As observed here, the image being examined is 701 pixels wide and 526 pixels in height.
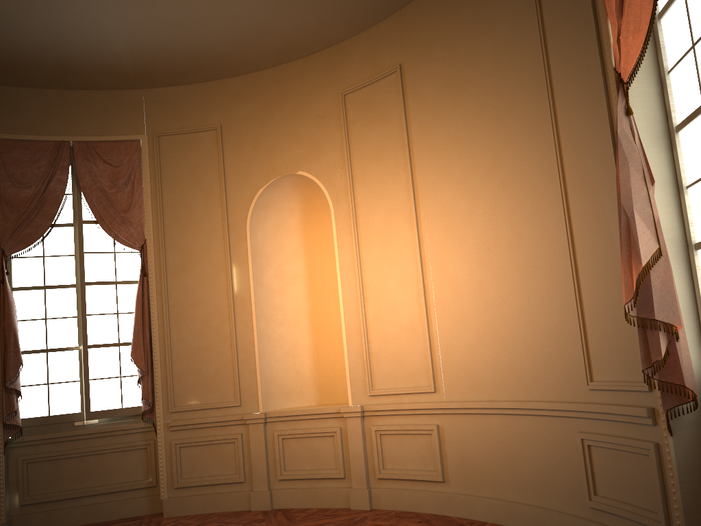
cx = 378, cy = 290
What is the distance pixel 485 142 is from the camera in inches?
178

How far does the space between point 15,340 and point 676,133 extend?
18.2 feet

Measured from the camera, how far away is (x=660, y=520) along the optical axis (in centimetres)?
313

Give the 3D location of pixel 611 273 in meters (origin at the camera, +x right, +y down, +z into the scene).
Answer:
(1.31, -0.10, 3.41)

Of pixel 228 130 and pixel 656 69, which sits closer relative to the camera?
pixel 656 69

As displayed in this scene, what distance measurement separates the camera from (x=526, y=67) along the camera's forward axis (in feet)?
13.4

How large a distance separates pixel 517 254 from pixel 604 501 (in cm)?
168

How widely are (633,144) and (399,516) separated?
11.0 feet

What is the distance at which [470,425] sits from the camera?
467 cm

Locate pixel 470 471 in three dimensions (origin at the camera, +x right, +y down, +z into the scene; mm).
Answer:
(709, 1389, 4673)

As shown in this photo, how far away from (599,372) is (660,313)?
2.39 ft

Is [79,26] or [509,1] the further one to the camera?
[79,26]

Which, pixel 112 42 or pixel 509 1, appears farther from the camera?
pixel 112 42

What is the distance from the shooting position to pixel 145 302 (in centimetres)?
594

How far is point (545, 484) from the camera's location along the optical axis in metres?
4.08

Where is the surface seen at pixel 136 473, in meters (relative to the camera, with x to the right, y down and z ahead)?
(-2.38, 1.79, 5.97)

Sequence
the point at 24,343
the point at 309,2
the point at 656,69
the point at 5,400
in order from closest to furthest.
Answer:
the point at 656,69 → the point at 309,2 → the point at 5,400 → the point at 24,343

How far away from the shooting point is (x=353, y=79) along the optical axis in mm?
5605

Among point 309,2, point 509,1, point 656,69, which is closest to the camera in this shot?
point 656,69

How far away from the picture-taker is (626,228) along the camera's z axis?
3021mm

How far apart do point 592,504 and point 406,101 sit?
11.3 ft

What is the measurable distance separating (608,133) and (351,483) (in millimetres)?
3635

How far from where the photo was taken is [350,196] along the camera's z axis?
5.54m
